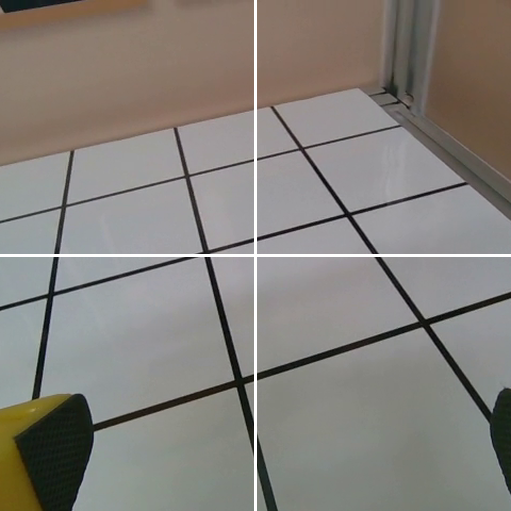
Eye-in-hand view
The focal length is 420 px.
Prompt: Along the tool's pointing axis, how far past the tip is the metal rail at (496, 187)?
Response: Depth-wise, along the approach, the metal rail at (496, 187) lies in front of the fingers by 25.7 centimetres.

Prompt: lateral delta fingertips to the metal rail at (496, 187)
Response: For the fingers to line up with the metal rail at (496, 187), the hand should shift 16.8 centimetres to the right.

